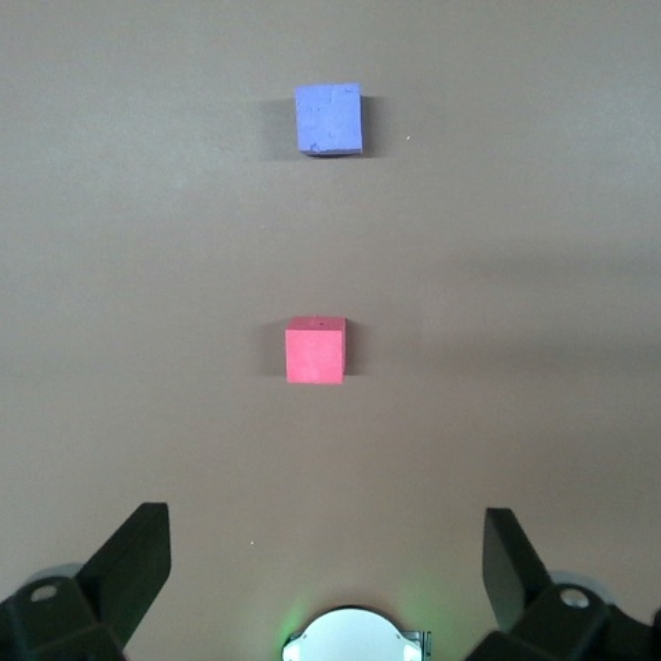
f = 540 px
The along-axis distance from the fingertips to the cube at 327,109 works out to 36 centimetres.
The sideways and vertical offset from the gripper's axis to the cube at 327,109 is 2 centimetres left and 25 centimetres up.
